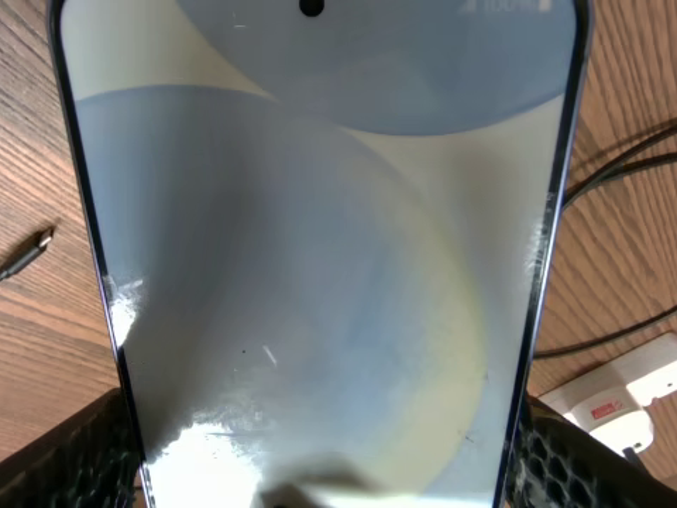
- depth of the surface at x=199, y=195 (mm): 70
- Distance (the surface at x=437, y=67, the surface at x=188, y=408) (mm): 71
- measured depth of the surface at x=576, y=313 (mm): 339
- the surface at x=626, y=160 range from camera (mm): 239
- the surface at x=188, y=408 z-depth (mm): 83
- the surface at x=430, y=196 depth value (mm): 69
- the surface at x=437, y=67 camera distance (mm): 62
